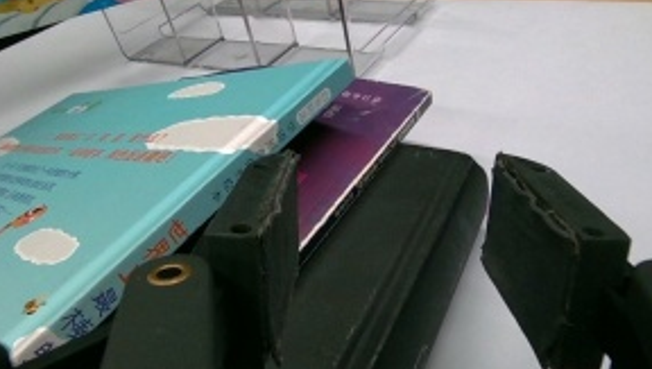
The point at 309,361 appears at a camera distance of 5.3 inches.
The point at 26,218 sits 7.2 inches from the camera.
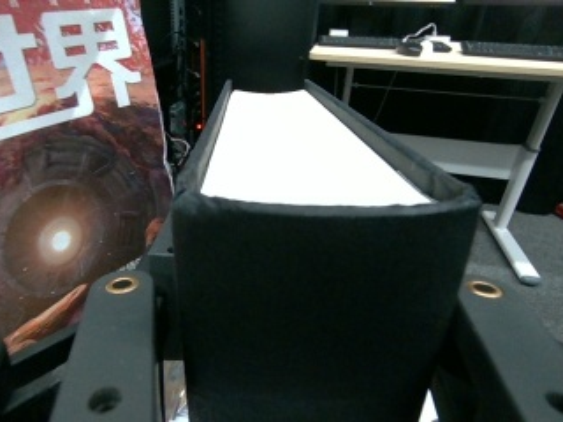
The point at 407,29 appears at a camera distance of 64.1 inches.
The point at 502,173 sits 66.7 inches from the camera.
